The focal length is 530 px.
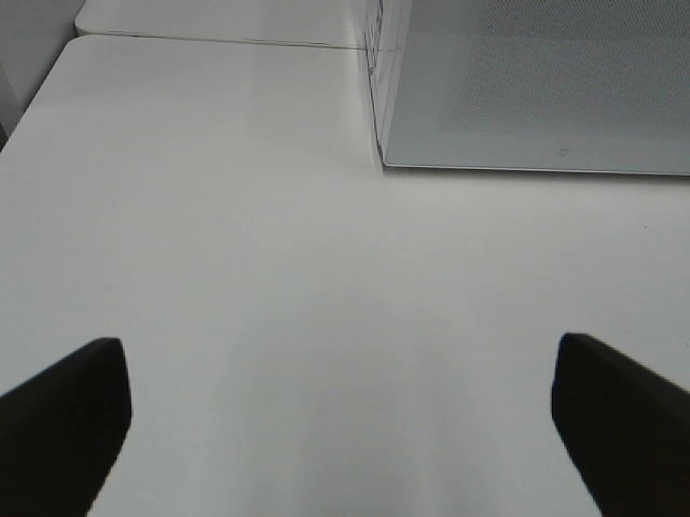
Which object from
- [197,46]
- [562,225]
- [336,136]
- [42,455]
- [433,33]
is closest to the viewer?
[42,455]

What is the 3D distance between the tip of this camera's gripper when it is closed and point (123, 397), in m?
0.048

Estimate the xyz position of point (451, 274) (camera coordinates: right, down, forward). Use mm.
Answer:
(91, 33, 448)

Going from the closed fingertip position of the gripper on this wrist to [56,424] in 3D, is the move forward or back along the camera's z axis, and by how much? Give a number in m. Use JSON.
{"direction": "back", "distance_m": 0.029}

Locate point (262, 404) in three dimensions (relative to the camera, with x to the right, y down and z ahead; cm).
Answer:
(-5.4, 11.4, 35.9)

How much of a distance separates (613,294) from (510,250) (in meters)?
0.088

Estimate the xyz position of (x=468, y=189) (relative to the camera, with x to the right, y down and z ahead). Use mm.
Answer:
(122, -45, 518)

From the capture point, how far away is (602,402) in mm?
102

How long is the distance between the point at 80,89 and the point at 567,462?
1.933 ft

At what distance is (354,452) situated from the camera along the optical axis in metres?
0.341

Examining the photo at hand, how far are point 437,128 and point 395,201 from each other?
0.254ft

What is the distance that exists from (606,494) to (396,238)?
1.225ft

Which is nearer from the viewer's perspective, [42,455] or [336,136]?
[42,455]

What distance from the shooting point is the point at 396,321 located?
41.3 centimetres

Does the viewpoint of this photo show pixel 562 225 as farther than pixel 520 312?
Yes

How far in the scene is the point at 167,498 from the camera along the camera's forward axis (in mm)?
315

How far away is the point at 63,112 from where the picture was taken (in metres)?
0.567

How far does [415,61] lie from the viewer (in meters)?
0.432

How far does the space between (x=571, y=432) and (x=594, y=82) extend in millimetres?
411

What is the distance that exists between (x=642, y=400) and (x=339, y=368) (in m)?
0.303

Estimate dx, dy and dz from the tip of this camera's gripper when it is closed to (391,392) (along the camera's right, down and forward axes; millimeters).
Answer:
(34, 78, 251)

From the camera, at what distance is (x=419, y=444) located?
1.142 feet

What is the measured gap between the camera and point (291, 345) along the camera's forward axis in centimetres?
39.2

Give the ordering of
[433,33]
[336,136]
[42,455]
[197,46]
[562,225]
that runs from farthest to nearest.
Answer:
[197,46]
[336,136]
[562,225]
[433,33]
[42,455]

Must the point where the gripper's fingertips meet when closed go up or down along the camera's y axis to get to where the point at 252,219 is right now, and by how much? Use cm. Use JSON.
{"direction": "up", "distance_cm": 4.6}

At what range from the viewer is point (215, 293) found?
41.9 cm

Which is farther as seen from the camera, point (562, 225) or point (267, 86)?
point (267, 86)
